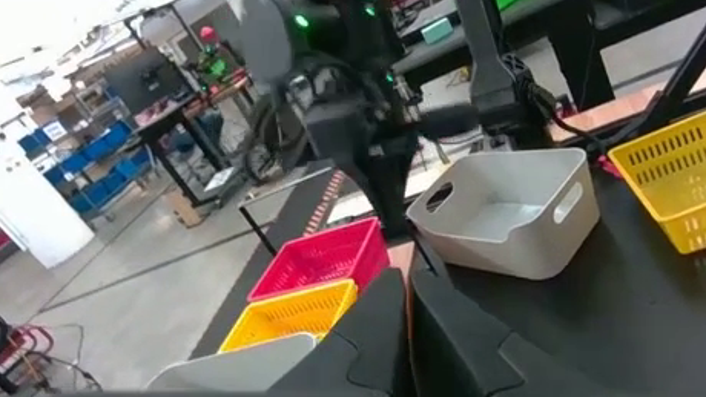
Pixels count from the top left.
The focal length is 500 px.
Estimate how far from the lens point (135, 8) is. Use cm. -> About 474.3 centimeters from the camera.
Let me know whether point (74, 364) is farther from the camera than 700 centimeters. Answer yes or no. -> No.
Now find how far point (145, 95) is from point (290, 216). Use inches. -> I get 74.8 inches.
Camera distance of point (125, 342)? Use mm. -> 3056 millimeters.
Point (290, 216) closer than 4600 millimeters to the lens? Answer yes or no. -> Yes.
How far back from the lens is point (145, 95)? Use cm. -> Estimated at 426.2 centimeters.
